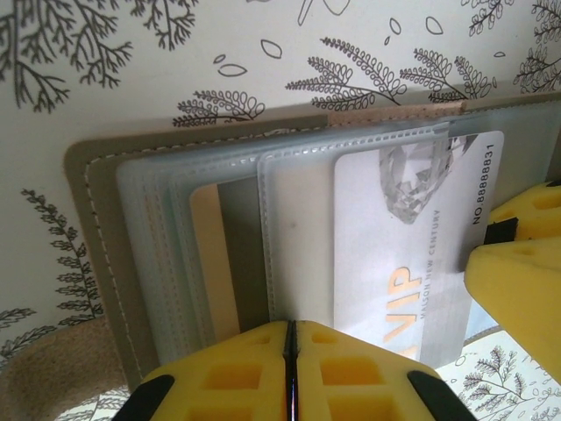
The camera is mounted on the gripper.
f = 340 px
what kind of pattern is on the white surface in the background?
it has dark line drawings of leaves and branching sprigs.
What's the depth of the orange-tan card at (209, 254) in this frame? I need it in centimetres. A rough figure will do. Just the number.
8
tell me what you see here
an open card holder with clear plastic sleeves and a vip card lies on a leafy patterned surface, with yellow gripper fingers at the edges.
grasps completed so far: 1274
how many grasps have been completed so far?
1274 grasps have been completed so far.
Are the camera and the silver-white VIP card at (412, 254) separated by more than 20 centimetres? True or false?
False
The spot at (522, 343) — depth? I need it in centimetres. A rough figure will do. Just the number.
9
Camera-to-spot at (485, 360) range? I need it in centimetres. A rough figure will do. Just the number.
17
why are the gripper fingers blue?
they're not, they're yellow
